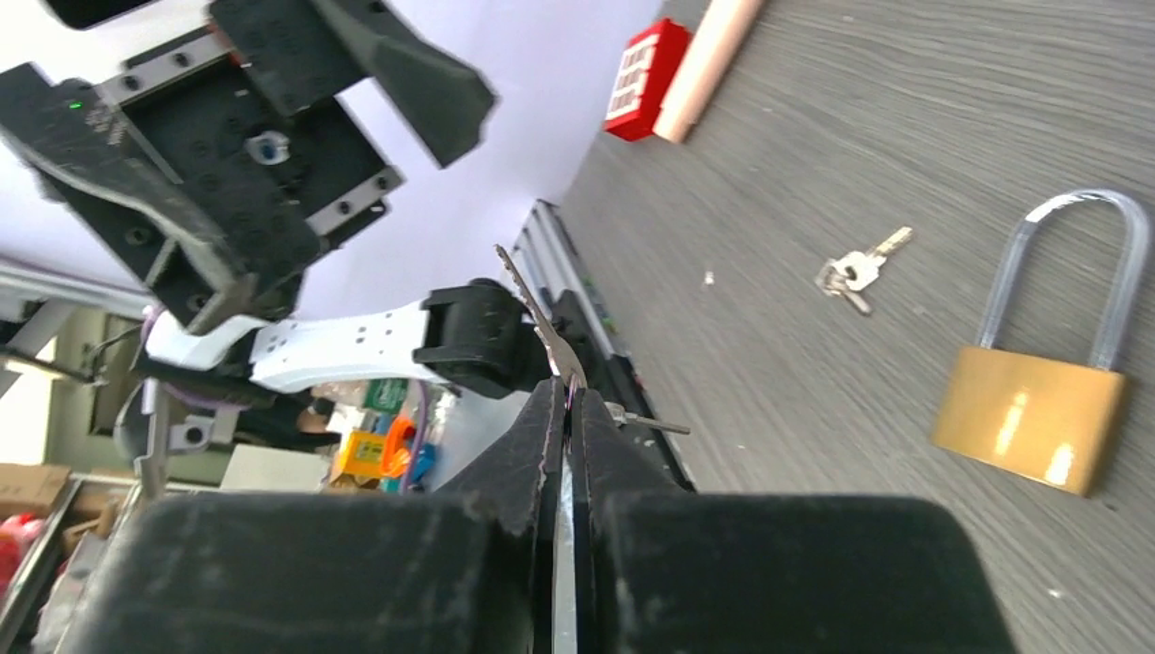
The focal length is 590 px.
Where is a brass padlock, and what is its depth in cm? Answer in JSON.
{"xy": [1033, 408], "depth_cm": 21.6}
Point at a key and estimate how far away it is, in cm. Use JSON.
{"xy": [860, 265], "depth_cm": 31.5}
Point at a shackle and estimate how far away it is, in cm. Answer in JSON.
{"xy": [1000, 285], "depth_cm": 25.1}
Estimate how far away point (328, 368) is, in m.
0.517
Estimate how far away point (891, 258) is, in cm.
30.3
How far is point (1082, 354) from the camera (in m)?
0.221
